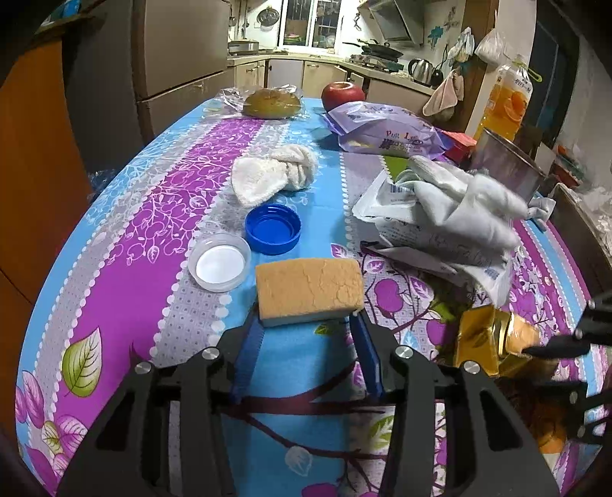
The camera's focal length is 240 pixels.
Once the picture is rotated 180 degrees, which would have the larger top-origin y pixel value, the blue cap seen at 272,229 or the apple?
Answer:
The apple.
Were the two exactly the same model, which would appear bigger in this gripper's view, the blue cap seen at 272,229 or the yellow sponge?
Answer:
The yellow sponge.
